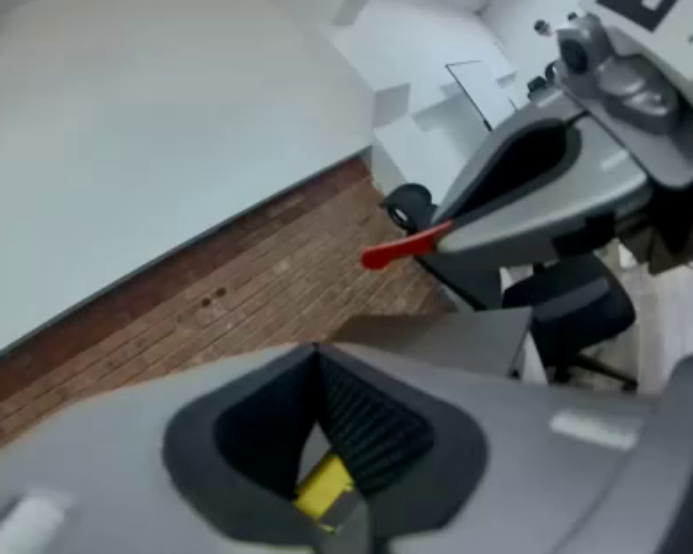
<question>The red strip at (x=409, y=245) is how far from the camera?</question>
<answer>Looks like 0.156 meters.</answer>
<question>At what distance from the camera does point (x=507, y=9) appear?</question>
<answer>Approximately 3.000 meters.</answer>
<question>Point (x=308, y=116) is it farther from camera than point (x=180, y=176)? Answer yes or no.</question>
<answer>Yes</answer>
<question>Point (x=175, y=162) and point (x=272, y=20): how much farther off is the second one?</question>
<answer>Roughly 0.275 meters.</answer>
